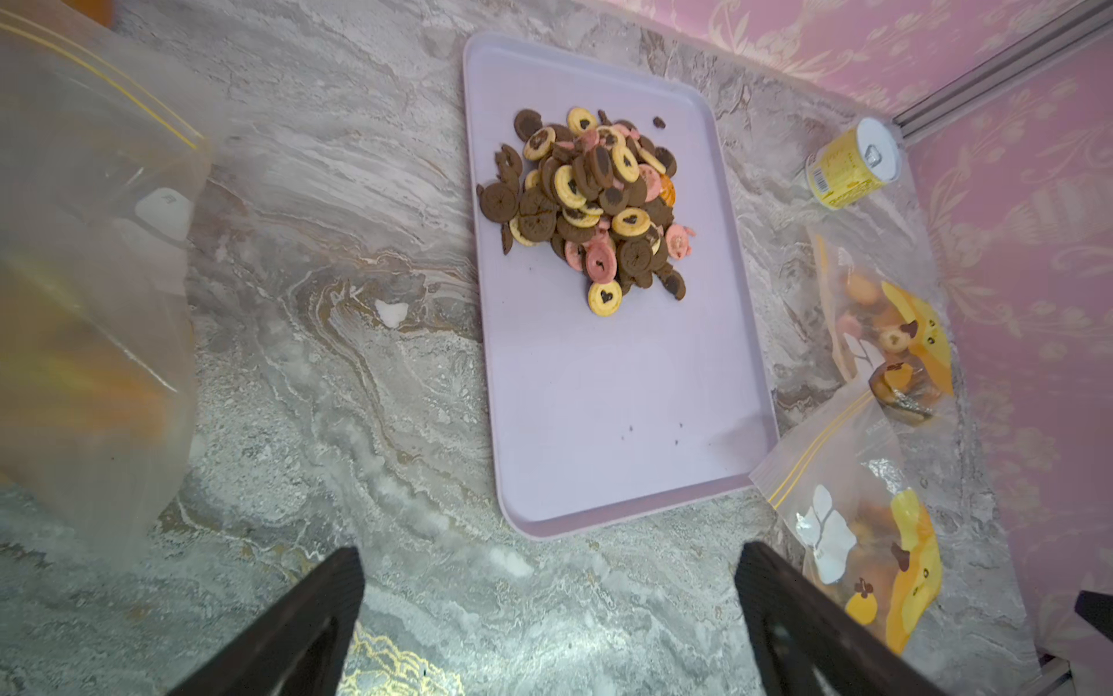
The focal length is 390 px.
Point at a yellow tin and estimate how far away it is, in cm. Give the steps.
Location: (855, 165)
Edge pixels: (835, 139), (871, 191)
Size in pixels = sqrt((871 - 835)^2 + (191 - 139)^2) = 63 px
Physical size ≈ 6.9 cm
Distance from the camera = focal length * physical size / size in pixels = 390 * 6.9 / 63 = 42.7 cm
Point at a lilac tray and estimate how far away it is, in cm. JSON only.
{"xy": [632, 407], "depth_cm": 32.2}
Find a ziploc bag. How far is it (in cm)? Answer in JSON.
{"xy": [829, 477], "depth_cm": 34.0}
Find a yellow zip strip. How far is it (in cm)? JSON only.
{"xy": [859, 402], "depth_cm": 37.2}
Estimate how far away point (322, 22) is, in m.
0.290
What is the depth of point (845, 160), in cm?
44.2
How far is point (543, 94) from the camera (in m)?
0.351
